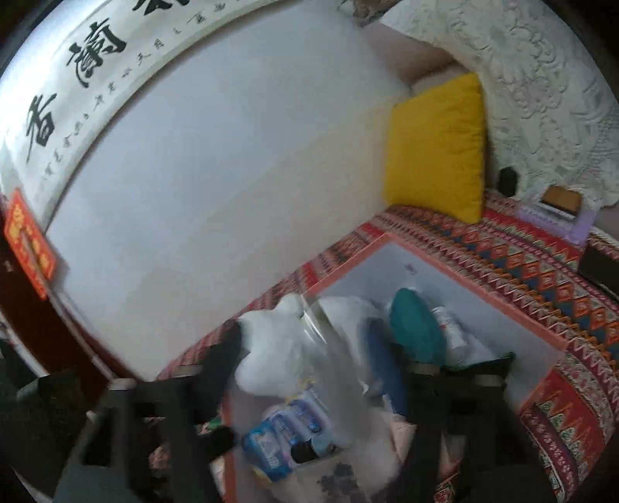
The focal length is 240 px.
With pixel column 288, row 442 as zero, what's the depth of pixel column 328, row 62?
[A] 163.1 centimetres
[B] 37.0 centimetres
[C] 17.6 centimetres
[D] 77.7 centimetres
Answer: B
With pixel column 371, row 417 as zero, what's the depth of pixel column 276, row 111?
[A] 41.8 centimetres
[B] 24.3 centimetres
Answer: A
Say the depth of pixel column 264, row 219.
[A] 160.8 centimetres
[B] 75.6 centimetres
Answer: B
What is the depth value of pixel column 186, row 163?
[A] 122.0 centimetres
[B] 64.6 centimetres
Answer: B
Work out how far pixel column 303, row 278 is from the camera's viewpoint.
[A] 70.7 centimetres
[B] 35.9 centimetres
Answer: A
What is the true 3D distance from pixel column 328, row 62 to pixel column 371, row 417?
[A] 91.6 centimetres
[B] 383.8 centimetres
[C] 187.5 centimetres
Answer: A
